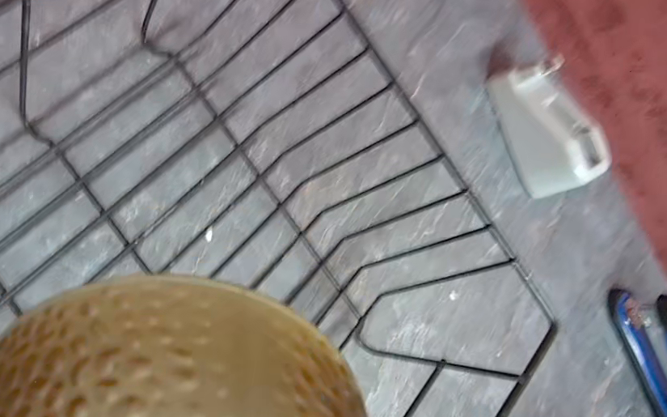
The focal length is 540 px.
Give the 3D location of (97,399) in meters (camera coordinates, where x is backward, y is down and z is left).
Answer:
(-0.062, 0.022, 0.028)

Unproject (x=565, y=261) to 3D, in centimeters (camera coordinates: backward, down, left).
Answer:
(-62.8, 4.7, -21.0)

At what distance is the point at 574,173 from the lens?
1.920ft

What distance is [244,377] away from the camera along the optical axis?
0.228 ft

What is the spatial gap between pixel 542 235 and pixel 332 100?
25.6 cm

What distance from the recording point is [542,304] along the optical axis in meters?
0.57

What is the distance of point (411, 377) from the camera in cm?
48.3

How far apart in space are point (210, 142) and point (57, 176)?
0.391 ft

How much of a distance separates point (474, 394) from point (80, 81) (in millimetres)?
403

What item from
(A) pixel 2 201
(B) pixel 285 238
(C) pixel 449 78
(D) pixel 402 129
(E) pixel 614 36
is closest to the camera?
(A) pixel 2 201

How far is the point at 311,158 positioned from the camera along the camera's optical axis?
1.508 ft

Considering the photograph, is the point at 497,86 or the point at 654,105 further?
the point at 654,105

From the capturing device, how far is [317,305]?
0.44 m

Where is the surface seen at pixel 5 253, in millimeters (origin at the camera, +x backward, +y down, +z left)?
(-297, 27, 200)

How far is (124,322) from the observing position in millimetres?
70

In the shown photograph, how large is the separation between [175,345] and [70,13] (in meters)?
0.35

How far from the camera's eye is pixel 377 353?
0.46m

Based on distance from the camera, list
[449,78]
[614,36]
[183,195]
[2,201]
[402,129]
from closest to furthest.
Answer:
[2,201], [183,195], [402,129], [449,78], [614,36]

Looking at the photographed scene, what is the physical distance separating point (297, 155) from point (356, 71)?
10.4 cm

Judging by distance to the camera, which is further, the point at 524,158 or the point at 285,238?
the point at 524,158

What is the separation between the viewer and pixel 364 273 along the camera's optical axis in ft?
1.55

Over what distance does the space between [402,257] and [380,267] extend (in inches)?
1.02

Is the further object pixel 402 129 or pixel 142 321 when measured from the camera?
pixel 402 129
